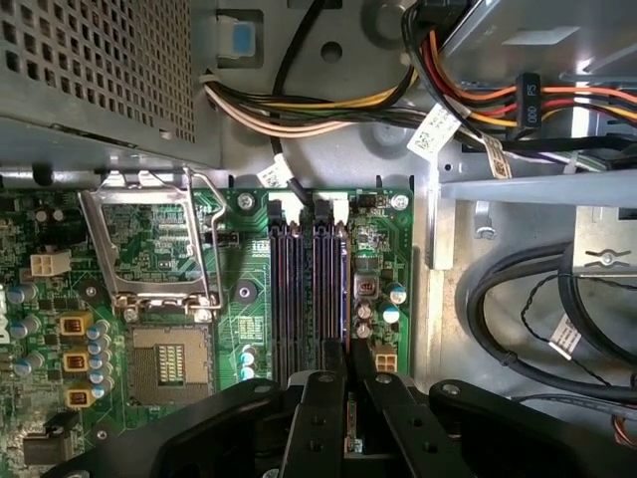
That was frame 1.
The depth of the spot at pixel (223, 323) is 7.5 inches.
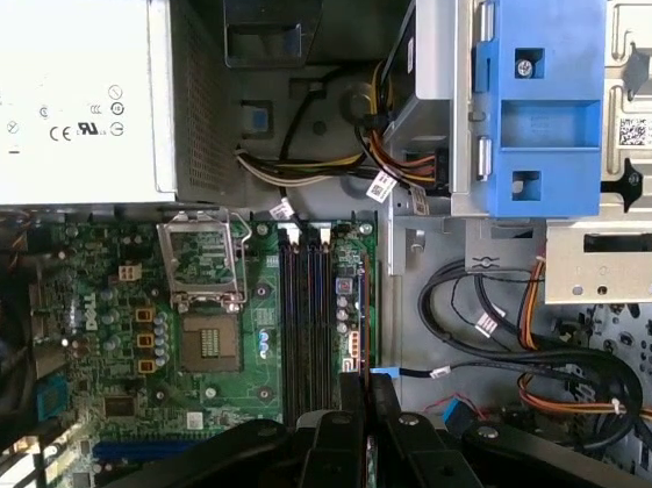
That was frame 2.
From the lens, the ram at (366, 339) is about 12.4 inches away.
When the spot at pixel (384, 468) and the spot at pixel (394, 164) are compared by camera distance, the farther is the spot at pixel (394, 164).
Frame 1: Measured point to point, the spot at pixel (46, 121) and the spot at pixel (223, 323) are 5.4 inches apart.
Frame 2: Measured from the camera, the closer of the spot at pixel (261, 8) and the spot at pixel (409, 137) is the spot at pixel (261, 8).
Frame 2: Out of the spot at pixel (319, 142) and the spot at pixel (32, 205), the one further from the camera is the spot at pixel (319, 142).
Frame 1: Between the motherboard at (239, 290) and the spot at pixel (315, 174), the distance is 2.6 inches.
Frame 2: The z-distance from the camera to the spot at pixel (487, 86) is 6.8 inches.
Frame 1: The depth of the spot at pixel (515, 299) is 8.1 inches.
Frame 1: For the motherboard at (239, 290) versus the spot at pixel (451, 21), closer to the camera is the spot at pixel (451, 21).
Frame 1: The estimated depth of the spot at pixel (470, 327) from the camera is 8.0 inches.
